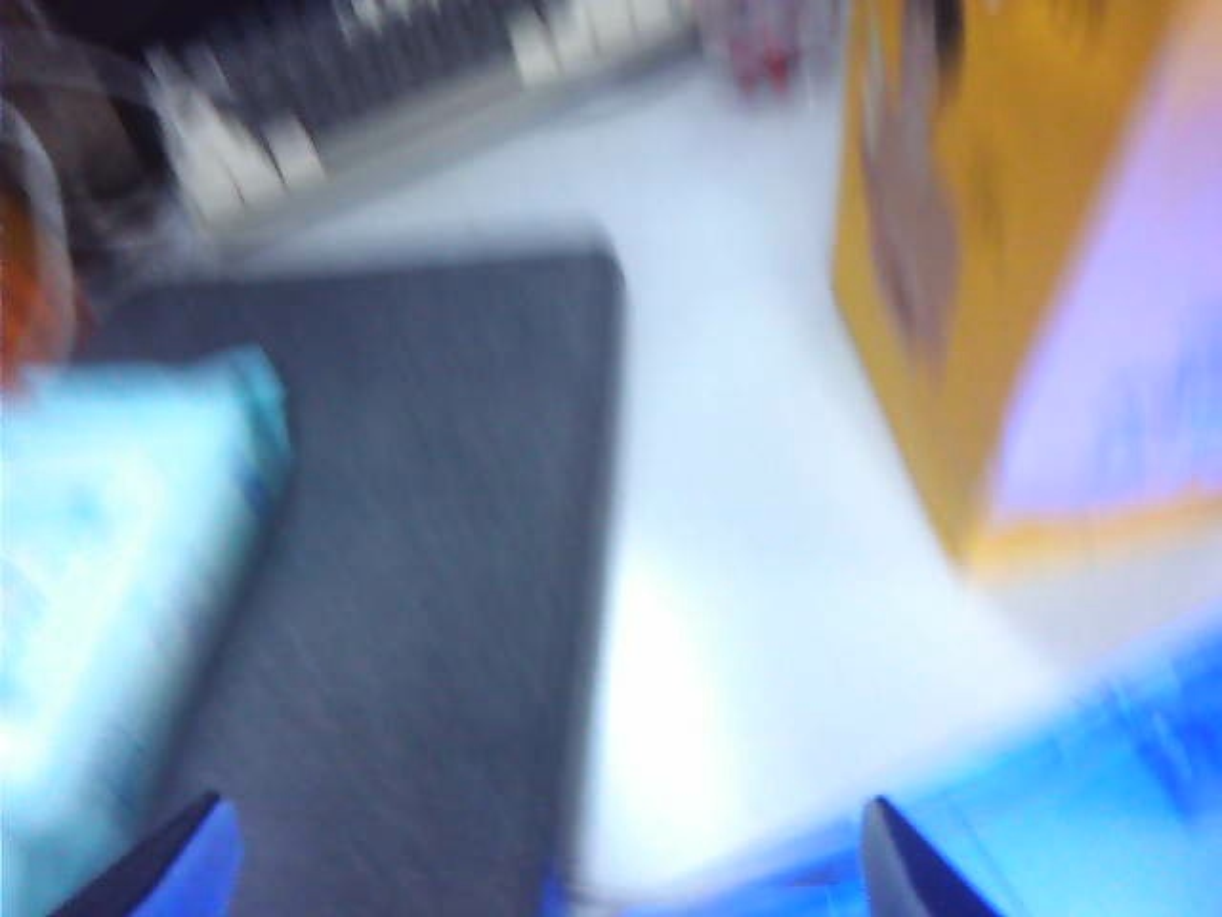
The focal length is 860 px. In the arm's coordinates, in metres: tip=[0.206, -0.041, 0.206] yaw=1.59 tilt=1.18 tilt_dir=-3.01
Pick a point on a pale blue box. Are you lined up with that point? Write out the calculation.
Pale blue box: at (117, 554)
Where the gripper would land if lowered straight down: below the picture
Error right in the picture ~ -0.195 m
Error up in the picture ~ 0.124 m
Picture right, in the arm's axes = (cos(yaw), sin(yaw)) = (cos(1.59), sin(1.59)) = (-0.019, 1.000)
Picture up, in the arm's axes = (-sin(yaw), cos(yaw)) = (-1.000, -0.019)
Move = error right * picture right + error up * picture up = -0.195 * (-0.019, 1.000) + 0.124 * (-1.000, -0.019) = (-0.120, -0.197) m
New position = tip + move = (0.206, -0.041) + (-0.120, -0.197) = (0.086, -0.238) m
Length of the move = sqrt((-0.120)**2 + (-0.197)**2) = 0.231 m
Lined up (within 0.02 m)? 0.231 >= 0.02, so no
